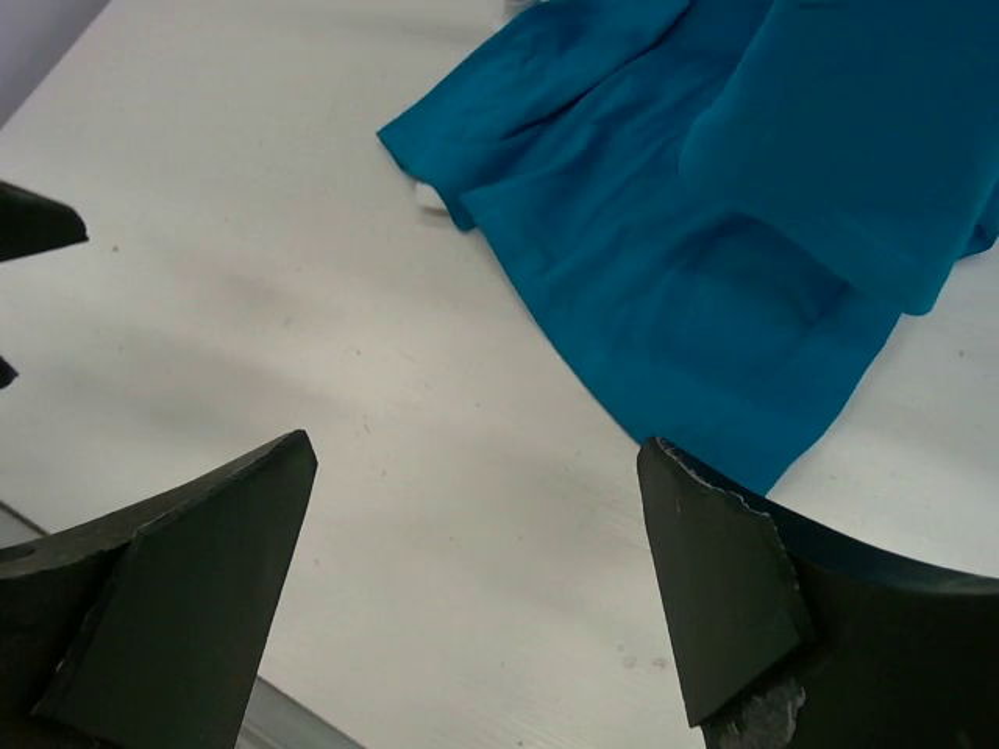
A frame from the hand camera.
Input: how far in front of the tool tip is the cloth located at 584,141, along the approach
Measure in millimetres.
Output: 319mm
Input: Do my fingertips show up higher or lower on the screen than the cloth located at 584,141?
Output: lower
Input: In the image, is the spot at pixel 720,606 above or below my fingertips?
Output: below
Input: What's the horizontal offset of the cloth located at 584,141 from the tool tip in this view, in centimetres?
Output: 6.3cm to the right
